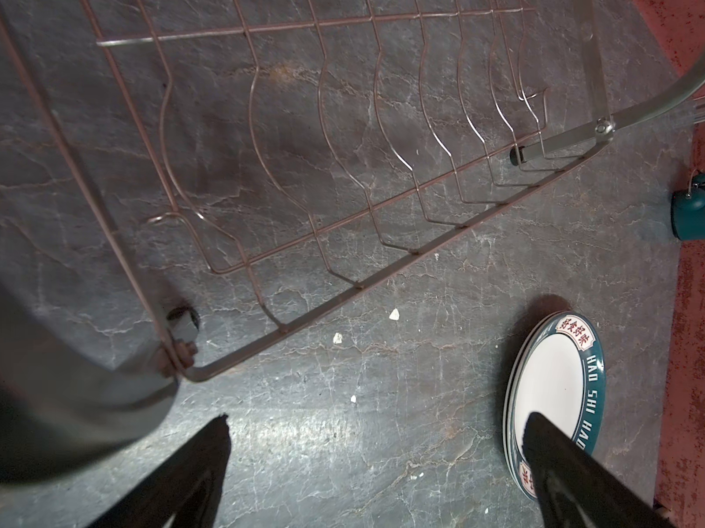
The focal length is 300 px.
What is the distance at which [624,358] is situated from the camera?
402 mm

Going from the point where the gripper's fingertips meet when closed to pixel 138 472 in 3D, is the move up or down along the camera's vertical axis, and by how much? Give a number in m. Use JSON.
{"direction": "down", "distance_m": 0.048}

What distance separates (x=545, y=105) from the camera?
0.302 metres

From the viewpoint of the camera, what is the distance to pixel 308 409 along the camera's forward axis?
19.8cm

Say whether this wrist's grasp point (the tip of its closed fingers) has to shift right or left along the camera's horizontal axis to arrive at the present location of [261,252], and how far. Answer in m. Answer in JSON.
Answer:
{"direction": "left", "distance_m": 0.061}

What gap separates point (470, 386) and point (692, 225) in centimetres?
51.7

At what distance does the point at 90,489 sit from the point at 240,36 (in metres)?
0.231

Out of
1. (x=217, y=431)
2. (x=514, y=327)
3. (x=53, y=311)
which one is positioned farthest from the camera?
(x=514, y=327)

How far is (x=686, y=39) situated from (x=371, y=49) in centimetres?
61.4

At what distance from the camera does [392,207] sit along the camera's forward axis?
0.223 metres

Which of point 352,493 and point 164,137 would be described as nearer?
point 164,137

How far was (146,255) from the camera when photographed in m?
0.160

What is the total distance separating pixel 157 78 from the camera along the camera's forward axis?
0.525 feet

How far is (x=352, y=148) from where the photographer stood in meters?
0.207

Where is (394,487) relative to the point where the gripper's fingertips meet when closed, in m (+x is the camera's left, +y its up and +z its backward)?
(-0.026, -0.111, -0.135)

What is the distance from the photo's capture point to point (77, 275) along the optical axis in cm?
14.9

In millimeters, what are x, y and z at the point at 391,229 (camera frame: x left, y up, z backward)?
(-31, 25, -223)

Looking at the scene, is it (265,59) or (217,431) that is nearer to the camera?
(217,431)

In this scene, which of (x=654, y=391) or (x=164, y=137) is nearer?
(x=164, y=137)

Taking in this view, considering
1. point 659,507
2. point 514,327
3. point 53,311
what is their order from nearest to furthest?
point 53,311 → point 514,327 → point 659,507

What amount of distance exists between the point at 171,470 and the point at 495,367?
0.906 ft

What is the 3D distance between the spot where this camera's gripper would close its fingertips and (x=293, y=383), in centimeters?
11.1

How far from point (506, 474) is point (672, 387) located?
0.509 metres

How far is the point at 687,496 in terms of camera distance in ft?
1.561

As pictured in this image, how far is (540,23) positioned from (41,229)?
0.434 m

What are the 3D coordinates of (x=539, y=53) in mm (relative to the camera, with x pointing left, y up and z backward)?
(-200, 209, -299)

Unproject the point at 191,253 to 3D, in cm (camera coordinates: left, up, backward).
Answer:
(8.5, 0.5, -16.8)
